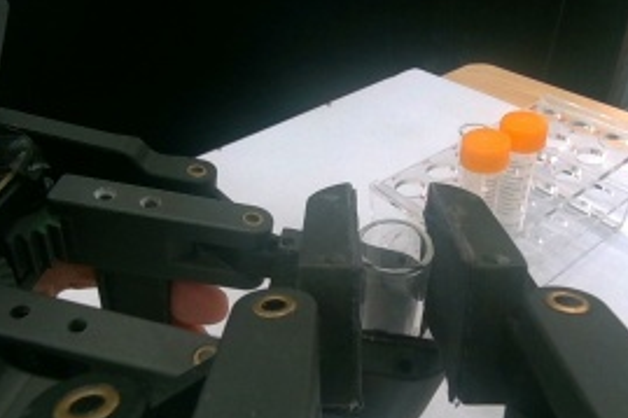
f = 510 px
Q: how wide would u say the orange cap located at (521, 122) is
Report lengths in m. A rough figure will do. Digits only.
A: 0.02
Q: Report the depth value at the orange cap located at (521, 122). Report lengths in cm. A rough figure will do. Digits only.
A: 22
